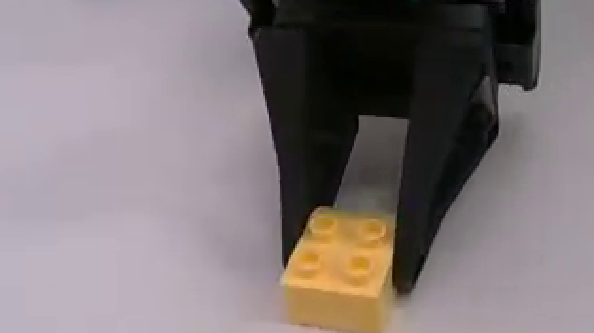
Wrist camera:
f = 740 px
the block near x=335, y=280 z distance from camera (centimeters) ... 23
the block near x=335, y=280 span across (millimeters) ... 32
